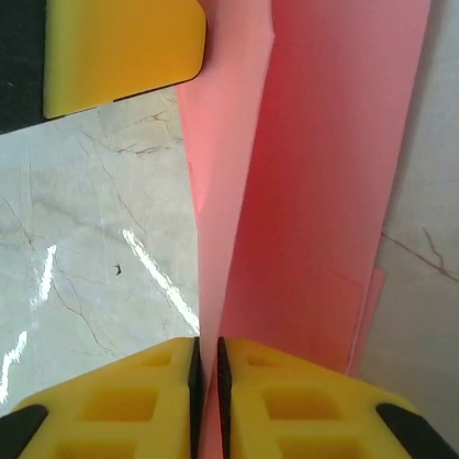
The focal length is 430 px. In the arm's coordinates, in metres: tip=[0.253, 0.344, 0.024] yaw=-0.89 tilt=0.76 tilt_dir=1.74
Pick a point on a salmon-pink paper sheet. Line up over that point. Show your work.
Salmon-pink paper sheet: pixel (293, 110)
Where the gripper would land: (209, 359)
Offset right in the image ≈ 0.014 m
Offset up in the image ≈ 0.052 m
Image right, in the arm's axes = (cos(yaw), sin(yaw)) = (cos(-0.89), sin(-0.89)) = (0.629, -0.777)
Image up, in the arm's axes = (-sin(yaw), cos(yaw)) = (0.777, 0.629)
Move = offset right · image right + offset up · image up = 0.014 · (0.629, -0.777) + 0.052 · (0.777, 0.629) = (0.049, 0.022) m
Goal = tip + move = (0.253, 0.344) + (0.049, 0.022) = (0.302, 0.366) m
Distance to move = √(0.049² + 0.022²) = 0.054 m
Lined up already (within 0.02 m)? 0.054 ≥ 0.02, so no
